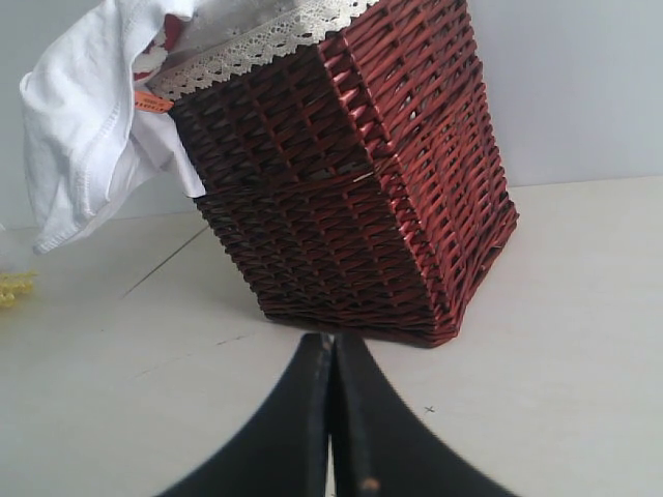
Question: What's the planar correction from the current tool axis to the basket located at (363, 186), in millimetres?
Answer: Right 33 mm, down 47 mm

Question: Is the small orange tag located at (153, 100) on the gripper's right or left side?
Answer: Left

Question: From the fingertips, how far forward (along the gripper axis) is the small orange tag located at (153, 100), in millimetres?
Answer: ~394 mm

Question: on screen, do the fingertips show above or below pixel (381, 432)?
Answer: Above

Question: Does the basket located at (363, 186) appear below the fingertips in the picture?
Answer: No

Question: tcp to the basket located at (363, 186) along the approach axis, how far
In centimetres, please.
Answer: ~31.9 cm

